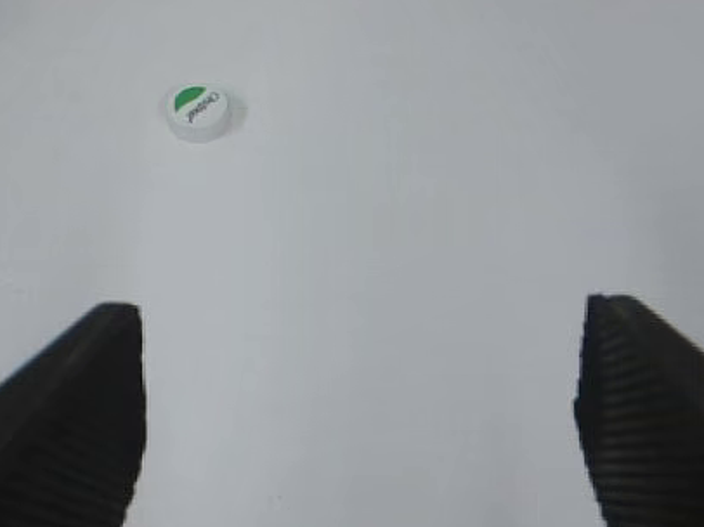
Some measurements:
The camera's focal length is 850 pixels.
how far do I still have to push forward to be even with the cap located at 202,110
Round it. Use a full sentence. In the pointing direction, the distance still to close between the jaws and the cap located at 202,110 is 31 cm.
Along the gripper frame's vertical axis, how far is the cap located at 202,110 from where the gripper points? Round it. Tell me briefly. The gripper should go 7 cm down.
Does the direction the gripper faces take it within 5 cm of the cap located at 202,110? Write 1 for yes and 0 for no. 0
